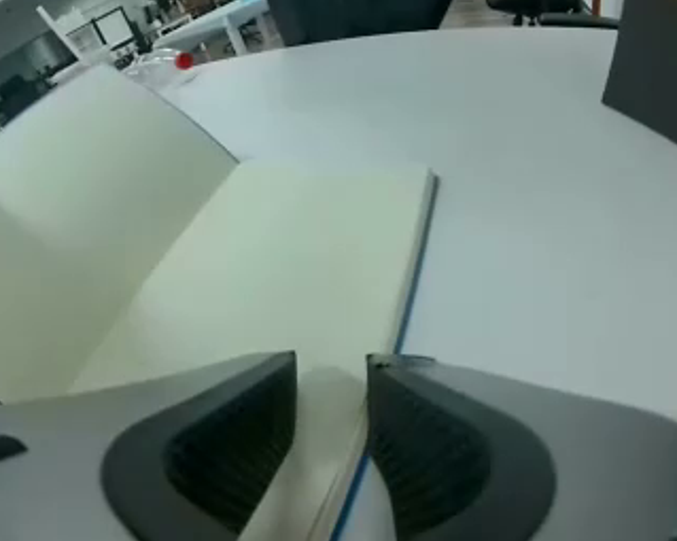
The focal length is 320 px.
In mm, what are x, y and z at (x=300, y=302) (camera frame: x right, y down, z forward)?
(-17, 14, 144)

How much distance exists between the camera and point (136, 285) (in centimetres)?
17.2

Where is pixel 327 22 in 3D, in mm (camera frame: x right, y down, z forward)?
(-16, -368, 382)

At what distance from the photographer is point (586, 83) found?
185mm

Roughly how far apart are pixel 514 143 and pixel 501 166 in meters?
0.025

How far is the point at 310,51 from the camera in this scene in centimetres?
37.4

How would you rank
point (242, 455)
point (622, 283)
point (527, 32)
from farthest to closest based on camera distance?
point (527, 32) > point (622, 283) > point (242, 455)

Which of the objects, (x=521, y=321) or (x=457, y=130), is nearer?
(x=521, y=321)

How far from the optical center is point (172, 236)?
189 mm

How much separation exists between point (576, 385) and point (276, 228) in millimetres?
154

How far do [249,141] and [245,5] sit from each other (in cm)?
188.8

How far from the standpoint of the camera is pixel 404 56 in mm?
290

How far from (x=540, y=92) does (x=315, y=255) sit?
0.211m

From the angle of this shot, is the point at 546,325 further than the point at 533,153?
No

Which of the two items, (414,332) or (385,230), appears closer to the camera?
(414,332)

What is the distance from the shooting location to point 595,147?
15.1cm

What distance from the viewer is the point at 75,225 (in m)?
0.154

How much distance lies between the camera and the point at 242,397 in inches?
3.43

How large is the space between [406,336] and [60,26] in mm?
4312

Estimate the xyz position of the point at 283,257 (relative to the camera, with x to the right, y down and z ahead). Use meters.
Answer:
(-0.028, -0.006, 0.161)

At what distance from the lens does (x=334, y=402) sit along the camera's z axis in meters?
0.116

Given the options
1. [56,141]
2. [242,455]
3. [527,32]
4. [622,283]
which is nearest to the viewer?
[242,455]

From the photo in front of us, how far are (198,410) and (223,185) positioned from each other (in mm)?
175
